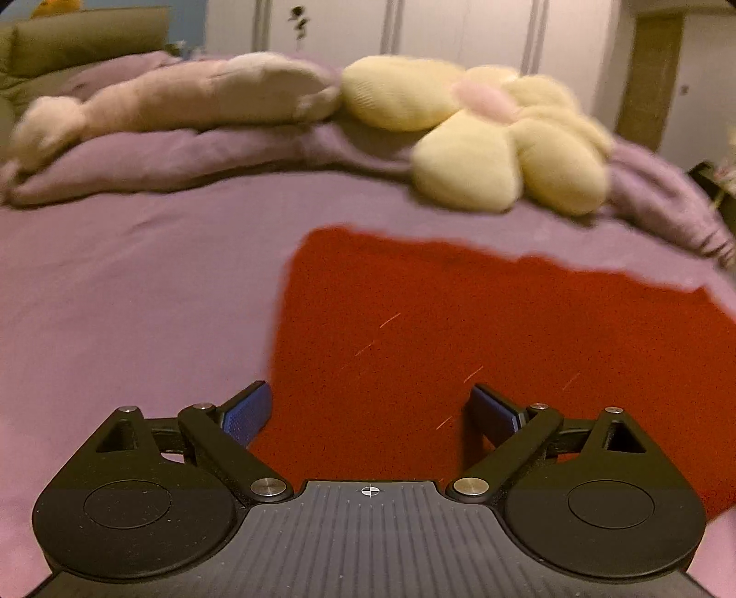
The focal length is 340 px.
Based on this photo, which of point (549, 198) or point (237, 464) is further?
point (549, 198)

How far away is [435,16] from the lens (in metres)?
1.38

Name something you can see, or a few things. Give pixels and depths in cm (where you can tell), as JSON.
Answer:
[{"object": "purple bedspread", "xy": [138, 285], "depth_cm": 26.3}, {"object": "red garment", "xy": [483, 331]}, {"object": "yellow flower cushion", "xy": [497, 138], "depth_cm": 46.3}]

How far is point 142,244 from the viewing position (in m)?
0.31

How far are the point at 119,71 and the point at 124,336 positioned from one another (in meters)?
0.69

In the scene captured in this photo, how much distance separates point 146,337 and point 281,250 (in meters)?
0.15

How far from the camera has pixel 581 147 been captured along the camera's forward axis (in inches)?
17.23

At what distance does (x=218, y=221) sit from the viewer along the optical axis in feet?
1.17

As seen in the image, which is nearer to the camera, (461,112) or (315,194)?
(315,194)

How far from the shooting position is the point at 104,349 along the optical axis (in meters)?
0.20

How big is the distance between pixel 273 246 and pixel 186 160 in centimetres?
25.2

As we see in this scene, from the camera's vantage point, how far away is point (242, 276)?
28.9cm

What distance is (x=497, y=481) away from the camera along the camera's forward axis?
0.204ft

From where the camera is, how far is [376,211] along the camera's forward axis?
0.41 metres

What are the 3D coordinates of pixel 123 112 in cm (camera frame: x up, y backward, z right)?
(32.8, -40.5, -42.1)

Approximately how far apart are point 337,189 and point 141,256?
0.883 feet

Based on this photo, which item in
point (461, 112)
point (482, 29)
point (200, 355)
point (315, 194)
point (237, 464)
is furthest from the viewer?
point (482, 29)

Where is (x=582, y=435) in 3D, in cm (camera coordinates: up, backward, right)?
(-4.0, -8.5, 6.5)
